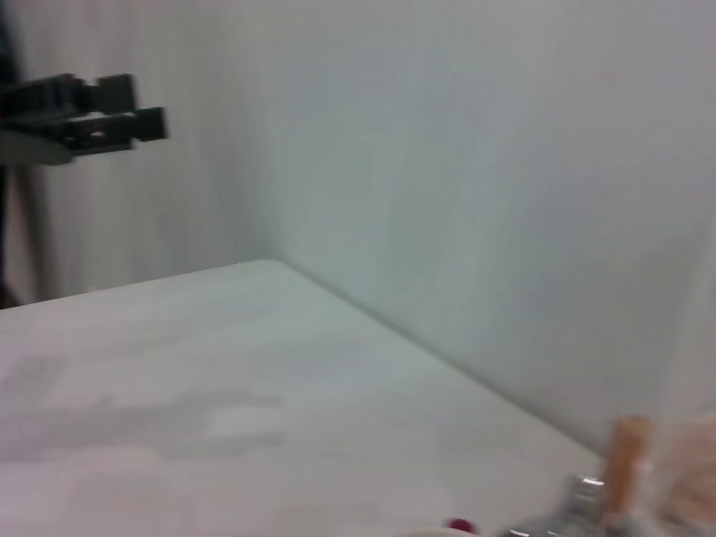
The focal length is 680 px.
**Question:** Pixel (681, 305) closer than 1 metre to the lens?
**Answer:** yes

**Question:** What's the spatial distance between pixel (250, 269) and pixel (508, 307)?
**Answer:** 0.394 metres

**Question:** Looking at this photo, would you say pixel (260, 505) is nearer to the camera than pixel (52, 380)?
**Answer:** yes

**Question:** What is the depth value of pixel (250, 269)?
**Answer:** 0.859 metres

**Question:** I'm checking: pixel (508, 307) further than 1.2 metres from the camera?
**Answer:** no

